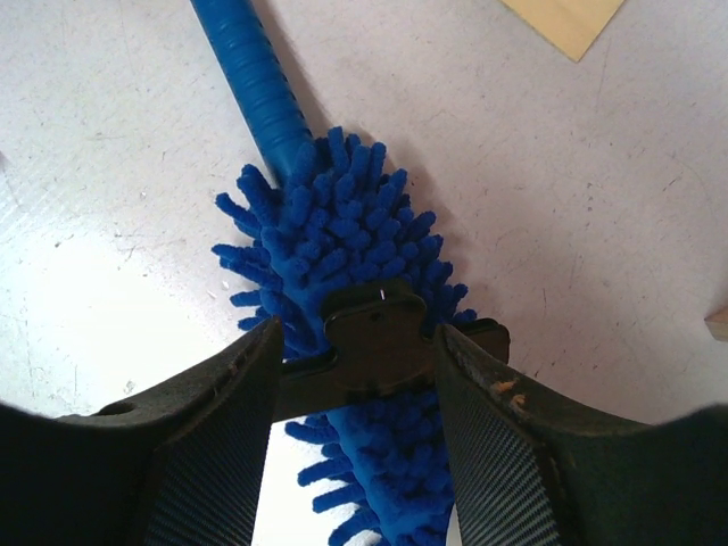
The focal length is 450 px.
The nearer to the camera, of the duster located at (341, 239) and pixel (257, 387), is pixel (257, 387).
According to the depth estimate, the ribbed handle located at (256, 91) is 19cm from the camera.
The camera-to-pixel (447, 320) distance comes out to 19cm.
